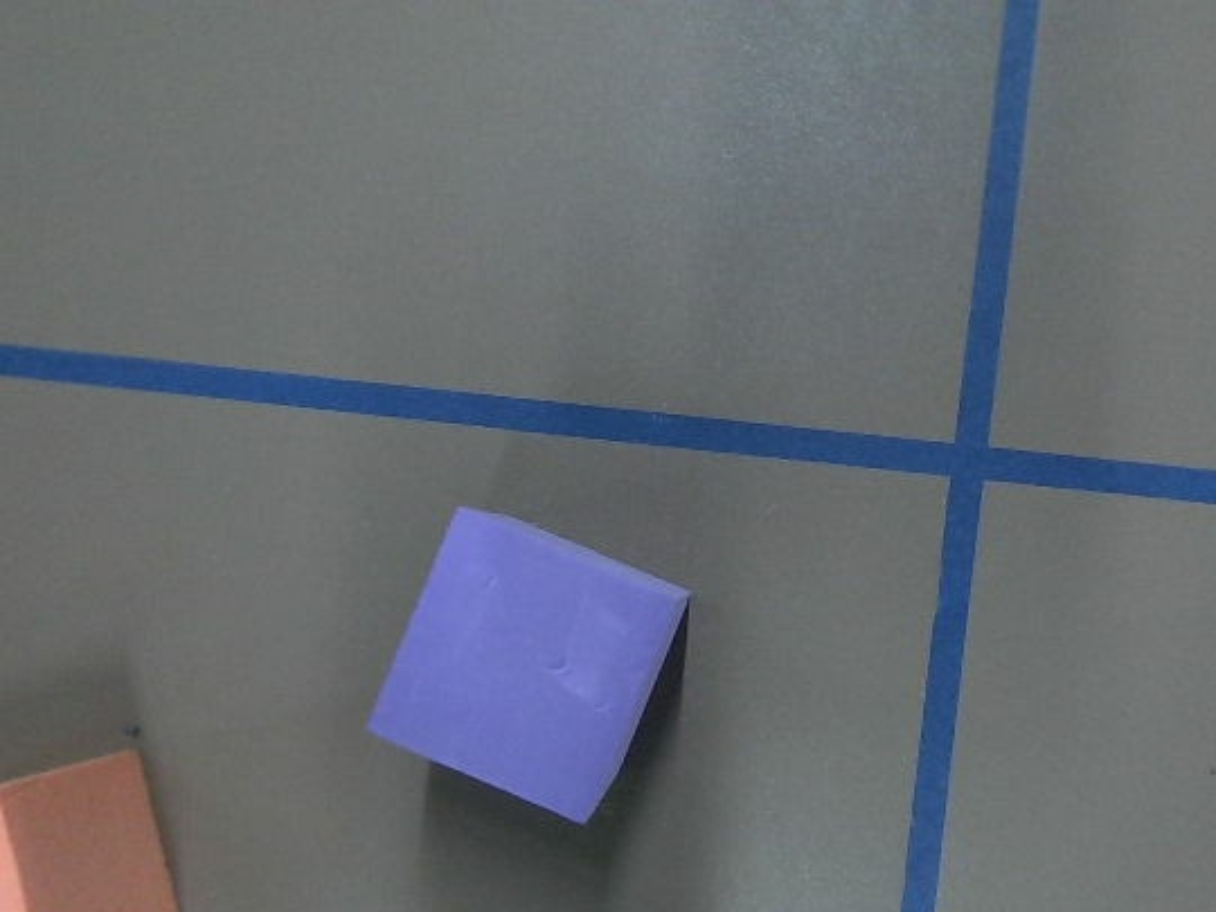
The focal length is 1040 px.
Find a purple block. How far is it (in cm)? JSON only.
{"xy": [530, 660], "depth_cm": 25.9}
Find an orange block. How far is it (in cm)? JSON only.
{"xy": [82, 888], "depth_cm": 28.6}
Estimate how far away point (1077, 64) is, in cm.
31.2
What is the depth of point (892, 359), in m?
0.31
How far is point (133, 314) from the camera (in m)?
0.33
